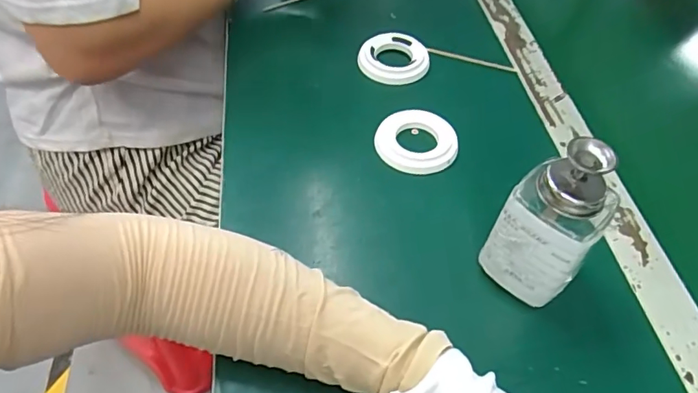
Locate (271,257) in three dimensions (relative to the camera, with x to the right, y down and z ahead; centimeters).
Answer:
(-4.8, 3.8, 31.1)

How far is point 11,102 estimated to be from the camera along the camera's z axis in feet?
1.94

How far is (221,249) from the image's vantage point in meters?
0.30

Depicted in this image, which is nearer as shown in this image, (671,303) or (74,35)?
(671,303)

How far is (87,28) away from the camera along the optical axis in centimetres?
42.9

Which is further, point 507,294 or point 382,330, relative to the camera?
point 507,294

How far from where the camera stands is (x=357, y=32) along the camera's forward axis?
0.57 meters

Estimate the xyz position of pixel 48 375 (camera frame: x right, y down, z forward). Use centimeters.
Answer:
(-64.0, 38.0, 107.8)

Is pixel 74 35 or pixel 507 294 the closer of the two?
pixel 507 294

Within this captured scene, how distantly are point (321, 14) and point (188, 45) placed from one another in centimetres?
16.5

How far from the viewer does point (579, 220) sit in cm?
29.9

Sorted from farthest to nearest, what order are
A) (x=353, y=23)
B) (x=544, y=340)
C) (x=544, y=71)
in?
(x=353, y=23) → (x=544, y=71) → (x=544, y=340)

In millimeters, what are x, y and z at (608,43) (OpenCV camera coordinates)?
(725, -427, 1415)

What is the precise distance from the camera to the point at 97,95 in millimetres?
570

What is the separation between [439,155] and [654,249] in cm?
18.4

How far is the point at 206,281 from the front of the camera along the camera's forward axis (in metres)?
0.29

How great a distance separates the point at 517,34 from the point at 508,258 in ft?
1.14

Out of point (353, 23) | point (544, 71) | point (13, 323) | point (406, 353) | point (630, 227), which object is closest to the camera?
point (13, 323)

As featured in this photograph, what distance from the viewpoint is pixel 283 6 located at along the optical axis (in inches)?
24.15

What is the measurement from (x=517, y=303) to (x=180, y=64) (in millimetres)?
457

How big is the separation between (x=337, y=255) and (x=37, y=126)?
1.388 ft

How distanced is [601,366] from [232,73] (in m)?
0.46

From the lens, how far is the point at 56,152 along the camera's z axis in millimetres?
604
